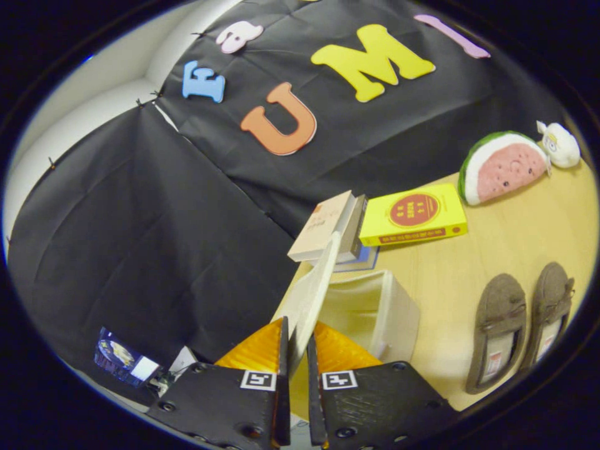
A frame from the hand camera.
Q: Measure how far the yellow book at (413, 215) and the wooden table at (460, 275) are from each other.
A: 8.4 inches
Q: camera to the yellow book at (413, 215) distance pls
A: 17.5 inches
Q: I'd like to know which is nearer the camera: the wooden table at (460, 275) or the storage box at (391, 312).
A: The storage box
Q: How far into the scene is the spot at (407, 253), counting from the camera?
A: 17.4 inches
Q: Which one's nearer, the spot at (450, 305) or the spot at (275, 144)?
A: The spot at (450, 305)
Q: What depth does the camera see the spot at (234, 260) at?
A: 37.9 inches
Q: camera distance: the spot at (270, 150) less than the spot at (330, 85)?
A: No
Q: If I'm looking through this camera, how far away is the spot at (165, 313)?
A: 28.0 inches
